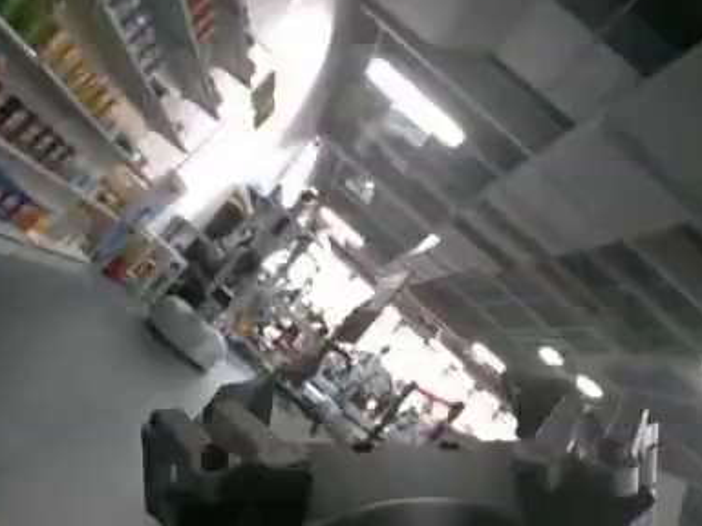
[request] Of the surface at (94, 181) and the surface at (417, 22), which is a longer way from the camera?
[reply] the surface at (417, 22)
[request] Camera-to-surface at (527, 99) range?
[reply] Looks like 5.70 meters.
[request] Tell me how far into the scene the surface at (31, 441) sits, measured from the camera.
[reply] I'd say 1.40 meters.
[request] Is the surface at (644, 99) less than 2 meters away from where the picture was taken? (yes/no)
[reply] no
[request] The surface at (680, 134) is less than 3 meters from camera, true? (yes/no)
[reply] no
